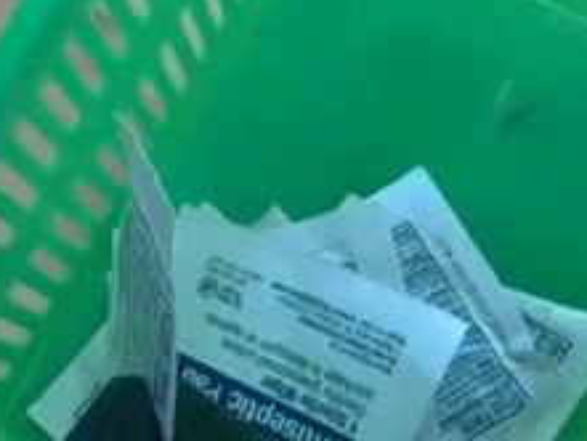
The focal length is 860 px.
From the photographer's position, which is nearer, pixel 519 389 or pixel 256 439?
pixel 256 439

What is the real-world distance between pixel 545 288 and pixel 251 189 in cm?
5.3

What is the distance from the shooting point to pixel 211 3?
15.8cm

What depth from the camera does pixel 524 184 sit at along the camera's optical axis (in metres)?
0.167

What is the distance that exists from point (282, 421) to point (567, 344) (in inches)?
1.87

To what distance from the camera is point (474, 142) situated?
168 mm

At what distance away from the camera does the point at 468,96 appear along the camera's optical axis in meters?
0.170

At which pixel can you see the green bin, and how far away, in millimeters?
[516, 150], 168 millimeters

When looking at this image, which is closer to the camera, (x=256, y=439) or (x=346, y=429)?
(x=256, y=439)

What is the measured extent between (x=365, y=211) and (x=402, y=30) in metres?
0.041

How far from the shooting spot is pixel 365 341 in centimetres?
13.9

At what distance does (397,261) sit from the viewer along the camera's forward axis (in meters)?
0.147

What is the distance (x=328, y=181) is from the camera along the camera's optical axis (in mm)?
166

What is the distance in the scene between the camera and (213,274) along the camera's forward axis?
0.147 meters

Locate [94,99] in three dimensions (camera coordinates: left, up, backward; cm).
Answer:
(3.1, 1.9, -13.5)

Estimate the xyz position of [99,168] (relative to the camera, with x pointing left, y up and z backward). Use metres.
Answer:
(0.033, 0.009, -0.147)

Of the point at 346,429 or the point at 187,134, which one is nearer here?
the point at 346,429

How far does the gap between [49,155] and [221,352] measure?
4.3cm
